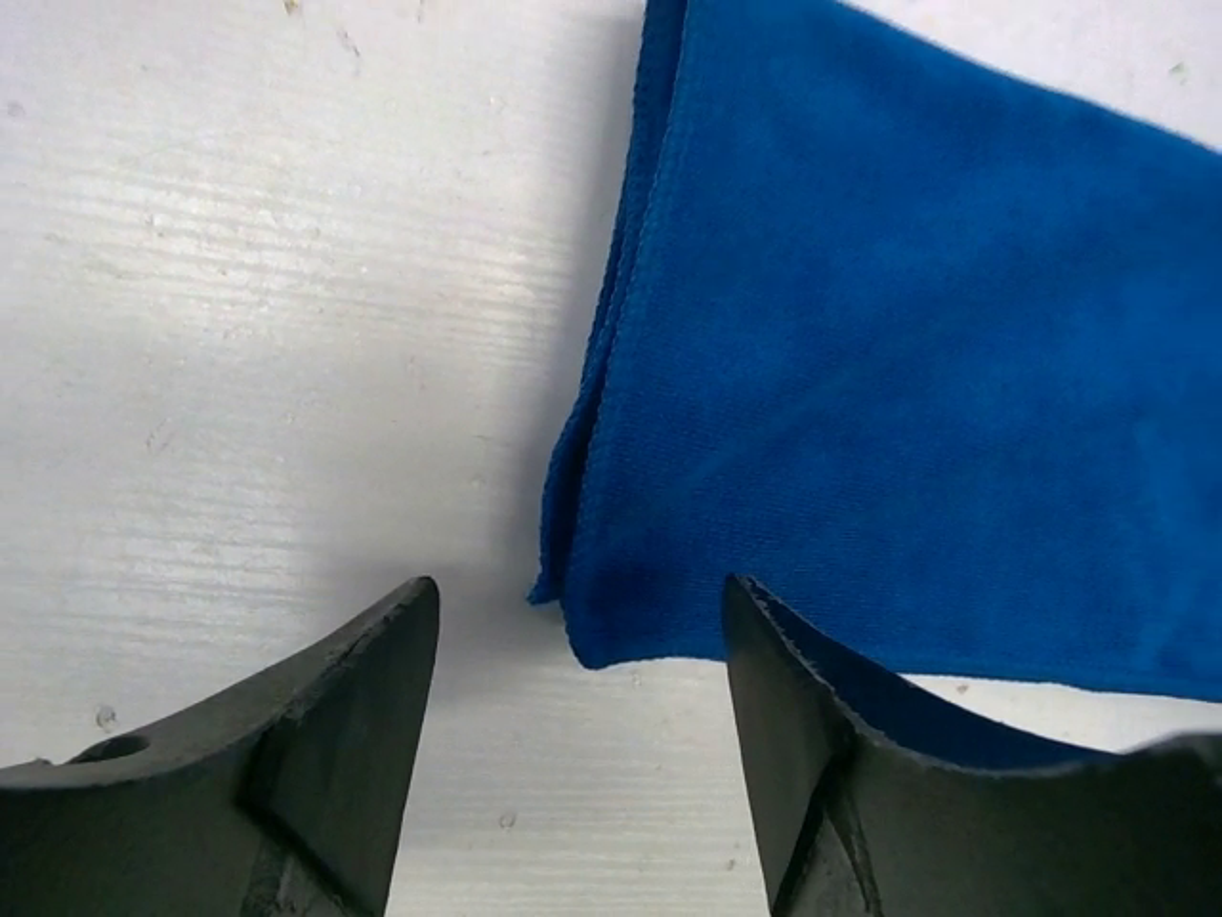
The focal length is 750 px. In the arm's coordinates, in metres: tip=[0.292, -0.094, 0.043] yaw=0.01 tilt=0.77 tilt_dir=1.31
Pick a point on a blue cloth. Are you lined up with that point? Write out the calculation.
Blue cloth: pixel (902, 381)
Going straight down, the gripper lands at: (560, 560)
Gap right in the picture ≈ 0.085 m
Gap up in the picture ≈ 0.042 m
Picture right, in the arm's axes = (cos(yaw), sin(yaw)) = (cos(0.01), sin(0.01)) = (1.000, 0.010)
Picture up, in the arm's axes = (-sin(yaw), cos(yaw)) = (-0.010, 1.000)
Move = gap right × picture right + gap up × picture up = 0.085 × (1.000, 0.010) + 0.042 × (-0.010, 1.000) = (0.085, 0.043) m
New position = tip + move = (0.292, -0.094) + (0.085, 0.043) = (0.377, -0.051) m
Length of the move = √(0.085² + 0.043²) = 0.095 m
Lined up (within 0.02 m)? 0.095 ≥ 0.02, so no
